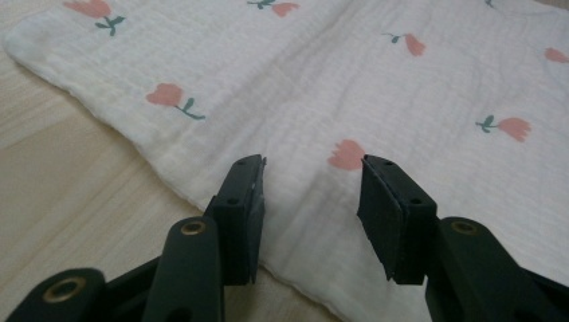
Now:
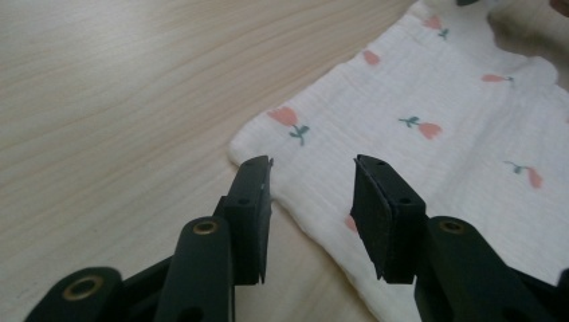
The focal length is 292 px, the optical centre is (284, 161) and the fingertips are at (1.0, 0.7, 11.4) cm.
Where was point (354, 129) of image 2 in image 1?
[187, 16]
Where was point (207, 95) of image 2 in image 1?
out of view
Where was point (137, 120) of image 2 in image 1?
out of view
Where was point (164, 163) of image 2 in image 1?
out of view
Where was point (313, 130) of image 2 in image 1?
[130, 20]
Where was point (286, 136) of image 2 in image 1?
[90, 26]
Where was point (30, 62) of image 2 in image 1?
out of view
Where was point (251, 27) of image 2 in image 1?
out of view
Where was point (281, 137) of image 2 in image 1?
[83, 28]
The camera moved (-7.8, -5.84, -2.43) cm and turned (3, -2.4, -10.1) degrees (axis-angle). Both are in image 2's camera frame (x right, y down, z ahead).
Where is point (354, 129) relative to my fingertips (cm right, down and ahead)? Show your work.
In image 1: (187, 16)
Lens distortion: small
Without the rotation = (187, 16) rotated by (-3, 2.4, 10.1) degrees = (227, 23)
Parallax in x = 227 - 354 = -127 px
Pixels from centre = 227 - 284 = -57 px
Depth = (focal length * move right - pixels from centre * move ahead) / parallax = (292 * (-7.8) - (-57) * (-2.43)) / (-127) = (-2277.6 - 138.51) / (-127) = -2416.11 / (-127) = 19.0 cm
Right of the camera = (x - centre x) * depth / focal length = (354 - 284) * 19.0 / 292 = 4.6 cm
Down from the camera = (y - centre y) * depth / focal length = (129 - 161) * 19.0 / 292 = -2.1 cm
From the fingertips = (right, down, depth) - fingertips = (4.6, -2.1, 19.0) - (1.0, 0.7, 11.4) = (3.6, -2.8, 7.6) cm
Between the fingers? no
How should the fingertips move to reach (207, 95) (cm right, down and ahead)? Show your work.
In image 1: out of view, so can't triangulate
Depth by eye ≈ 17.6 cm
Right of the camera = (x - centre x) * depth / focal length = (207 - 284) * 17.6 / 292 = -4.6 cm
Down from the camera = (y - centre y) * depth / focal length = (95 - 161) * 17.6 / 292 = -4.0 cm
From the fingertips = (right, down, depth) - fingertips = (-4.6, -4.0, 17.6) - (1.0, 0.7, 11.4) = (-5.6, -4.7, 6.2) cm
Between the fingers? no
